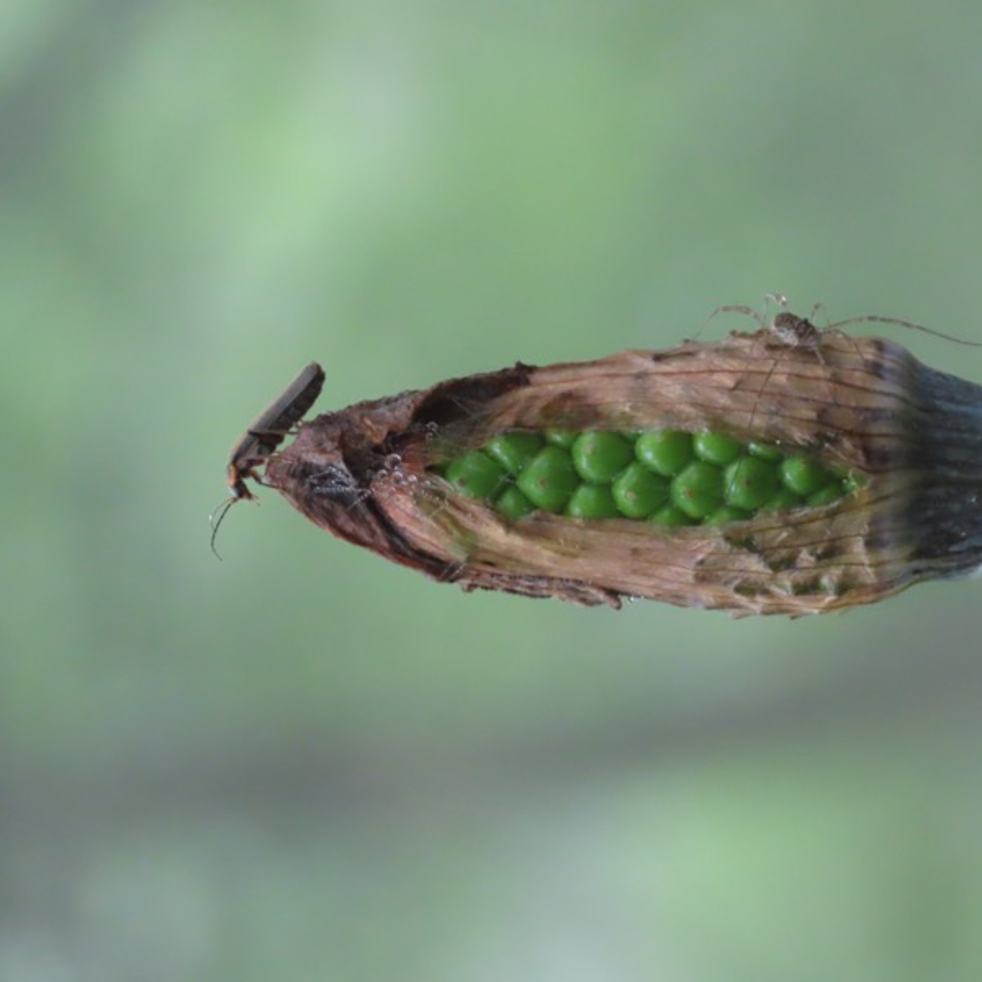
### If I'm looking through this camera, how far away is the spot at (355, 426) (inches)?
5.7 inches.

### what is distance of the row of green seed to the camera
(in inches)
5.5 inches.

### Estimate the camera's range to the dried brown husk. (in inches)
5.5 inches.

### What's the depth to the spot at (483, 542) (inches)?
5.6 inches.

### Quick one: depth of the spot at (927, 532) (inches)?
5.7 inches.

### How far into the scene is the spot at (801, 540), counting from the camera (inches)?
5.5 inches.

